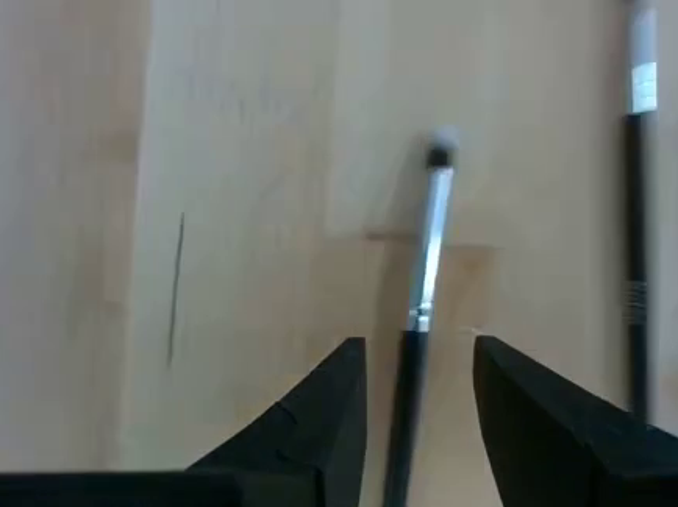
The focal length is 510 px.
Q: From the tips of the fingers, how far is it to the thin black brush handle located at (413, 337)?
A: approx. 1.8 cm
